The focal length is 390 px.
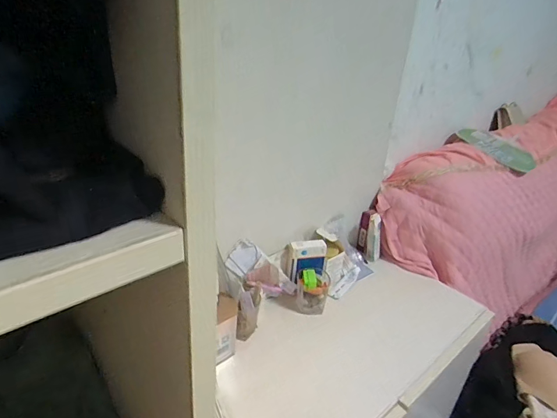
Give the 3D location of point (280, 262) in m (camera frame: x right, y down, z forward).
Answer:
(0.004, 0.105, 0.762)

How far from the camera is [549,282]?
5.528ft

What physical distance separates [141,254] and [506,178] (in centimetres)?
124.9

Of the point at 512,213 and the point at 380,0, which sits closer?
the point at 380,0

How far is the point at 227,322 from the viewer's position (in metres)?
0.622

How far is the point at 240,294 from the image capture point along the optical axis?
0.634 meters

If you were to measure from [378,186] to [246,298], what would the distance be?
0.485 meters

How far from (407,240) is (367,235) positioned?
92 mm

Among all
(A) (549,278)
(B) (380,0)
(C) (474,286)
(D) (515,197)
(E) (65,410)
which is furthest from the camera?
(A) (549,278)

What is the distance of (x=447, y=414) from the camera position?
98.3 centimetres

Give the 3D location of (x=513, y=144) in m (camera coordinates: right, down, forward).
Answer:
(0.853, -0.236, 1.420)

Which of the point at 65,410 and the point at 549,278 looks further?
the point at 549,278

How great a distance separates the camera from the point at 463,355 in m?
0.994

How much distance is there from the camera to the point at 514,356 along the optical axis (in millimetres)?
1096

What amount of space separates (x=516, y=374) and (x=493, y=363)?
0.198 feet

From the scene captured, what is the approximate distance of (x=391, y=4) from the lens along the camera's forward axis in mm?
902

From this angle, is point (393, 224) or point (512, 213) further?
point (512, 213)

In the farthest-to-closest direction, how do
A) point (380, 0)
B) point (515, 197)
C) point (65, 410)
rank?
point (515, 197) → point (380, 0) → point (65, 410)

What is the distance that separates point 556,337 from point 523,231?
37.3 centimetres

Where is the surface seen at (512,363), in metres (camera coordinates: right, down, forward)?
(0.652, 0.431, 1.089)

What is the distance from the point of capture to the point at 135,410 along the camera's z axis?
16.74 inches

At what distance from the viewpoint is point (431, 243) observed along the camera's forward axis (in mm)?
907

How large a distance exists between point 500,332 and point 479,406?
0.280 metres
